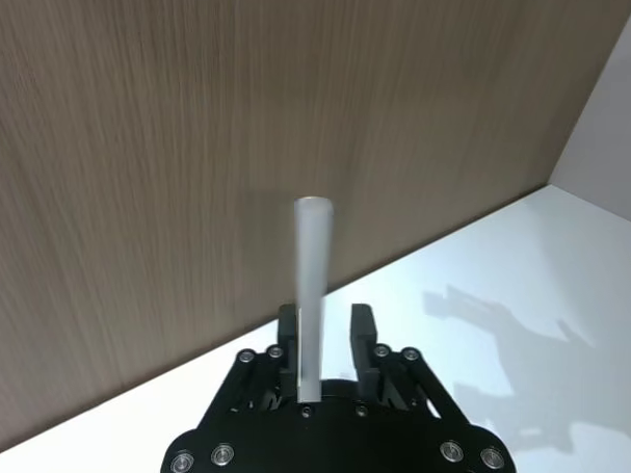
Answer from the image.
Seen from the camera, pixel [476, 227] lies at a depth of 55.6 cm.
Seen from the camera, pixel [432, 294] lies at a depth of 43.5 cm.
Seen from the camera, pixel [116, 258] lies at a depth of 24.5 cm.
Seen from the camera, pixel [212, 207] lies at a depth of 27.0 cm.
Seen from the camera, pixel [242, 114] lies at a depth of 24.5 cm.
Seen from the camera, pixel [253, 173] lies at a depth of 27.5 cm.
